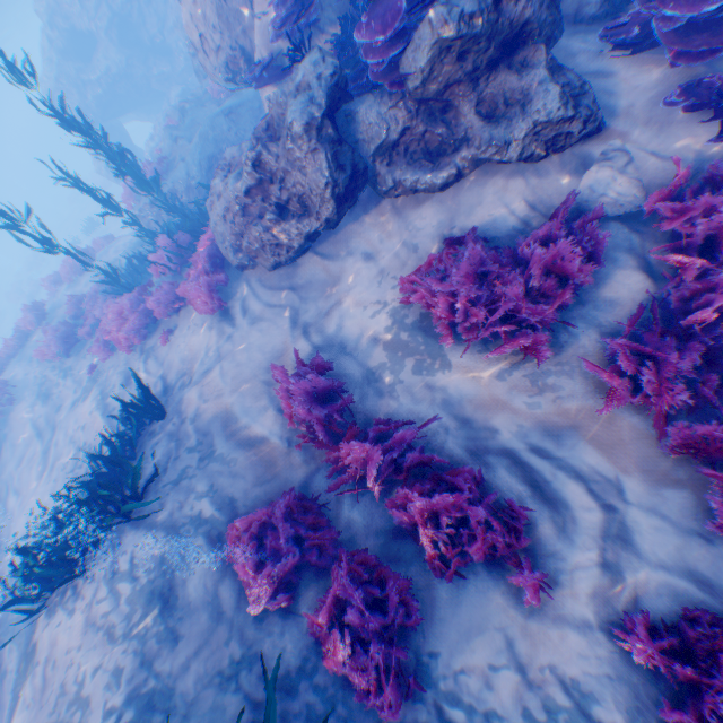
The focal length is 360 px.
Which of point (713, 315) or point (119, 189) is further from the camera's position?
point (119, 189)

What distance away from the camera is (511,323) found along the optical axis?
15.0ft

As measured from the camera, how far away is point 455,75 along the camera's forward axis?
4871 millimetres

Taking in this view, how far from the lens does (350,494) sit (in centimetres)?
482

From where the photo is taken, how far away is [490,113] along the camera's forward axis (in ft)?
16.7

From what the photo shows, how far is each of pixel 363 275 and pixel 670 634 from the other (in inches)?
225

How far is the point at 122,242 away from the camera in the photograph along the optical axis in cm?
1608

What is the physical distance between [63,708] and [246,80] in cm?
1038

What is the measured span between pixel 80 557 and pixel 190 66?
25.8 meters

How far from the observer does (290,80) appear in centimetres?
584

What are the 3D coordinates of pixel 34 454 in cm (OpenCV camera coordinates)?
(-990, 282, 1095)

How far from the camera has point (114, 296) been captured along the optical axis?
1126cm

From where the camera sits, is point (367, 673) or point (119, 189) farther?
point (119, 189)

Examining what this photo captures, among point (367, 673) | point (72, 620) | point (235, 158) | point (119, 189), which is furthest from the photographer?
point (119, 189)

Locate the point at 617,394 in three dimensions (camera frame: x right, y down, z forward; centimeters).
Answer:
(276, 36, 389)

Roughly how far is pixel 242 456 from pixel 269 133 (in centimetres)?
562

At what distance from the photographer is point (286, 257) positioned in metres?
7.10

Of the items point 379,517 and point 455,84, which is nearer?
point 379,517

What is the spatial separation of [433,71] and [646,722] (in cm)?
700

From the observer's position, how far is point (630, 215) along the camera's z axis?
4562mm

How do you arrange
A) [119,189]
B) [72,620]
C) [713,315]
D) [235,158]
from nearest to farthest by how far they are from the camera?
[713,315] < [72,620] < [235,158] < [119,189]

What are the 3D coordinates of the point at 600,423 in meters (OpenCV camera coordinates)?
(2.63, 0.68, 3.97)

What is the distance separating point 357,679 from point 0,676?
29.1 feet
